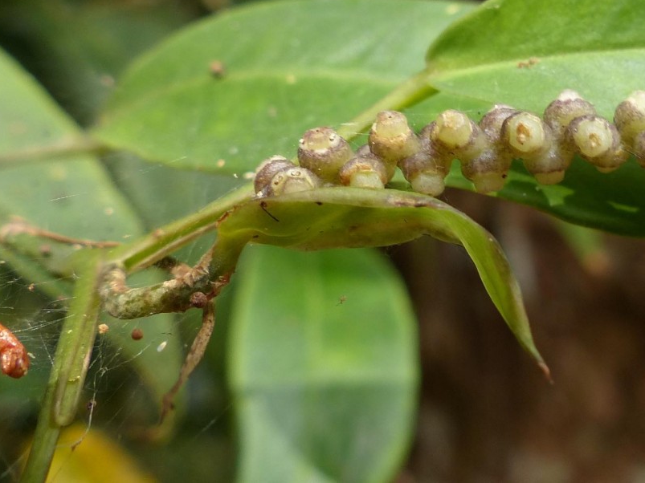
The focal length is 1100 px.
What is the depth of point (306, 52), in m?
0.120
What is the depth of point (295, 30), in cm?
12.4
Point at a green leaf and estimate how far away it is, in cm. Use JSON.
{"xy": [267, 75], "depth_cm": 12.0}
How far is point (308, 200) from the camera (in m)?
0.078
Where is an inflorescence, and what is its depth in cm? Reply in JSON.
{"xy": [508, 144], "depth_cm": 8.8}
